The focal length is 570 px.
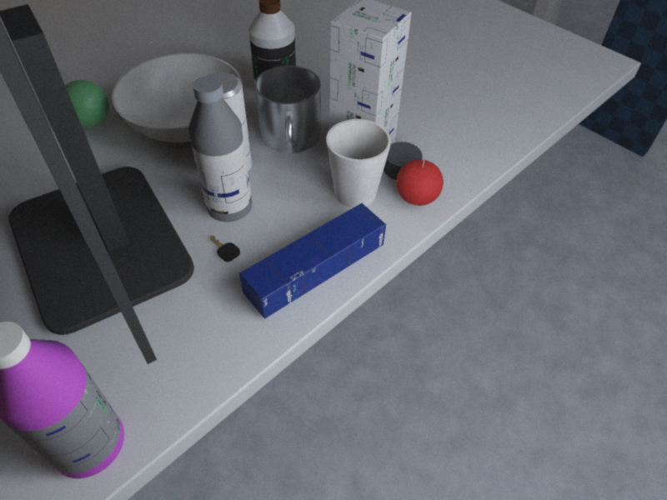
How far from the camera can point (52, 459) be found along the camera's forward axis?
1.554 feet

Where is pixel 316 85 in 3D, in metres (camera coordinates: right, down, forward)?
(-0.024, -0.227, 0.780)

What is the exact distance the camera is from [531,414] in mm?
1290

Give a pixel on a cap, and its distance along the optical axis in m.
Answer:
(400, 157), 0.755 m

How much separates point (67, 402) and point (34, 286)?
0.845ft

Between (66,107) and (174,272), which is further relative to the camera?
(174,272)

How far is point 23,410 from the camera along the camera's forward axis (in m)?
0.408

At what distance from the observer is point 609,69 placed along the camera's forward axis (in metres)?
0.940

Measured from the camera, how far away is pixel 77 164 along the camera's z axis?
56.5 centimetres

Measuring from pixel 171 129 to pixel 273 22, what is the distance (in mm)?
217

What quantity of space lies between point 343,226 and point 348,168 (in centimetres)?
6.9

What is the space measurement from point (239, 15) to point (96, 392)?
78.3 cm

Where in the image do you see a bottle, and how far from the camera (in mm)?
(56, 405), 418 mm

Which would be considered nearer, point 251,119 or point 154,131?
point 154,131

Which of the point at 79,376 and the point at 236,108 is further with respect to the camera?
the point at 236,108

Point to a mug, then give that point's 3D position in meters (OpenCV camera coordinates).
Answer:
(288, 113), at (-0.058, -0.177, 0.734)

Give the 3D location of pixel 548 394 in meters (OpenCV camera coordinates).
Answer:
(0.501, 0.338, 1.322)

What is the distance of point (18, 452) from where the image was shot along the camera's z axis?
0.526m

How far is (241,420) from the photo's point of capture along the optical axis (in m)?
1.271

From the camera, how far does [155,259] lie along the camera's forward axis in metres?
0.660
